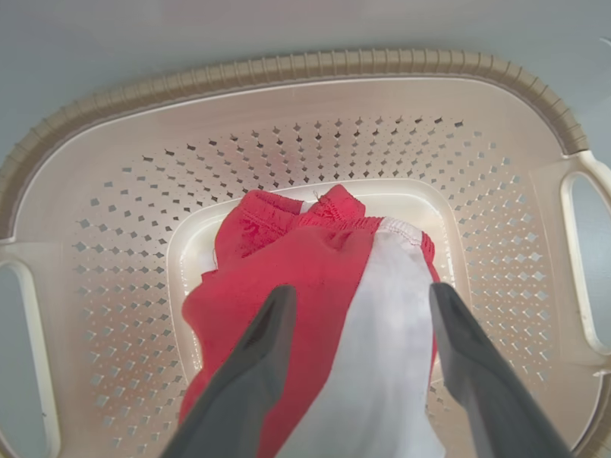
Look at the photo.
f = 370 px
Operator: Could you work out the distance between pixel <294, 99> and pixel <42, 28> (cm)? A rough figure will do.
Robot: 9 centimeters.
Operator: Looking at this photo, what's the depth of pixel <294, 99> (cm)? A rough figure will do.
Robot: 17 centimeters.
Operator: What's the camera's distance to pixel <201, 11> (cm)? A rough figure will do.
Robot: 13 centimeters.
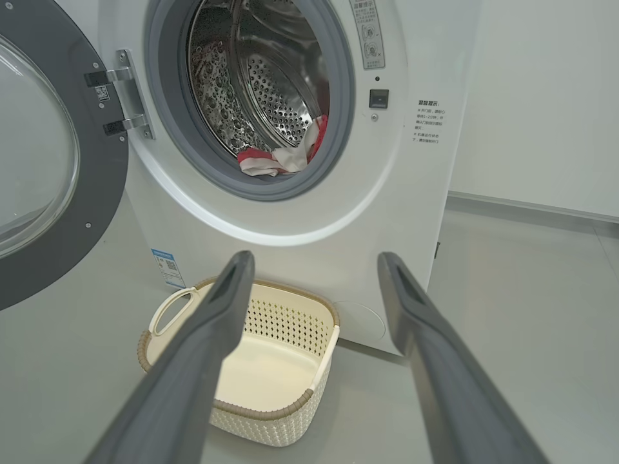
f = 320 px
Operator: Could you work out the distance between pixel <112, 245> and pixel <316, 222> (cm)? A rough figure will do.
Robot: 73 centimeters.
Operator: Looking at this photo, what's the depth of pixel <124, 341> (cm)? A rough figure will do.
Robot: 64 centimeters.
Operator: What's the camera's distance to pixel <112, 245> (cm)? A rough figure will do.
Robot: 91 centimeters.
